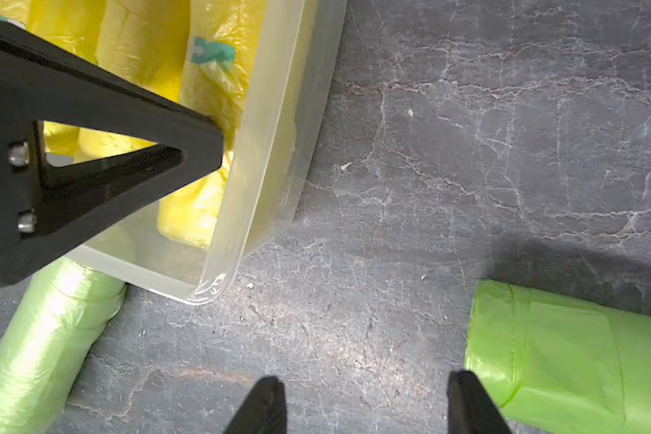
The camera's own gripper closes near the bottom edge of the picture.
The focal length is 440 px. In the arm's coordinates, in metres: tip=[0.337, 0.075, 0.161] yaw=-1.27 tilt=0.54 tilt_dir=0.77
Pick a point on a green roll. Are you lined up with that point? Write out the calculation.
Green roll: at (584, 371)
Spot straight below the gripper: (438, 262)
Offset right in the image ≈ 0.065 m
Offset up in the image ≈ -0.030 m
Image right, in the arm's axes = (cos(yaw), sin(yaw)) = (cos(-1.27), sin(-1.27)) = (0.296, -0.955)
Image up, in the arm's axes = (-sin(yaw), cos(yaw)) = (0.955, 0.296)
Move = offset right * image right + offset up * image up = 0.065 * (0.296, -0.955) + (-0.030) * (0.955, 0.296) = (-0.009, -0.071) m
Goal = tip + move = (0.337, 0.075) + (-0.009, -0.071) = (0.328, 0.004) m
Length of the move = sqrt((-0.009)^2 + (-0.071)^2) = 0.072 m
Lined up (within 0.02 m)? 0.072 >= 0.02, so no
